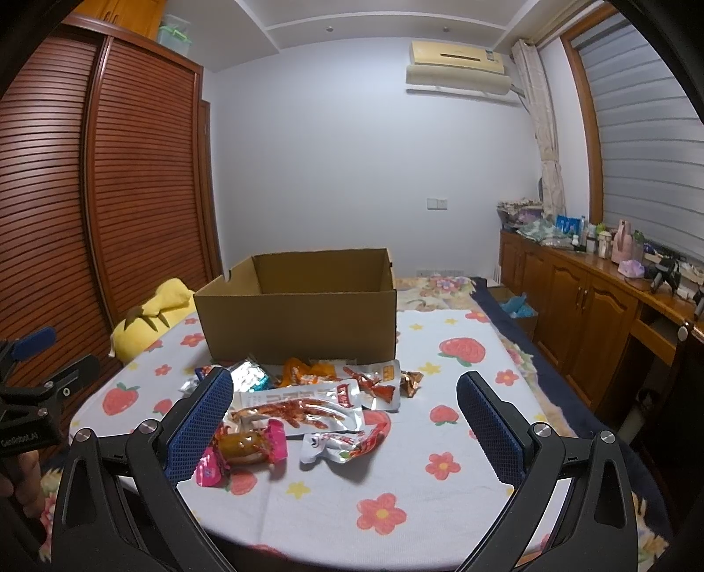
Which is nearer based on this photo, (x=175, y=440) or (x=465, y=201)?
(x=175, y=440)

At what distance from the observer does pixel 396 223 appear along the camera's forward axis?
83.64 inches

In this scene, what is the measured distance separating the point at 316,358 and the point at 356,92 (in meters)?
2.20

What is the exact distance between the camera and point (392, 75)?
167.1 cm

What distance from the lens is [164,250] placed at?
39.50 inches

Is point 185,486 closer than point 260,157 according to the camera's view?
Yes

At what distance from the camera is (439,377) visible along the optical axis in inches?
13.76

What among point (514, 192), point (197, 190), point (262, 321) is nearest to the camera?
point (262, 321)

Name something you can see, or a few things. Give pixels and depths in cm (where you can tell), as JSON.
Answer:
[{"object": "yellow plush toy", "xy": [145, 317], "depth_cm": 65.5}, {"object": "floral cloth", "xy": [440, 423], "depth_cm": 27.2}, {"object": "wooden sideboard", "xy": [594, 304]}, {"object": "open brown cardboard box", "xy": [299, 317], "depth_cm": 36.0}]

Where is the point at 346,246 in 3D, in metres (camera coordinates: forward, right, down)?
(2.242, 0.015, -0.373)

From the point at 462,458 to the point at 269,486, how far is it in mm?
196

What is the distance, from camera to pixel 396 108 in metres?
1.78

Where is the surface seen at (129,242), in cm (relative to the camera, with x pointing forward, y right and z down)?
(78.8, -83.2, -18.8)

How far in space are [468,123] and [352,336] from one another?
87.66 inches

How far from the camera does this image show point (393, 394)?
30.7 cm

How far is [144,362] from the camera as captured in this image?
396 mm

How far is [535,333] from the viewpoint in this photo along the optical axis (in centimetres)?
150.4

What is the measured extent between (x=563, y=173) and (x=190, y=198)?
247.5 centimetres
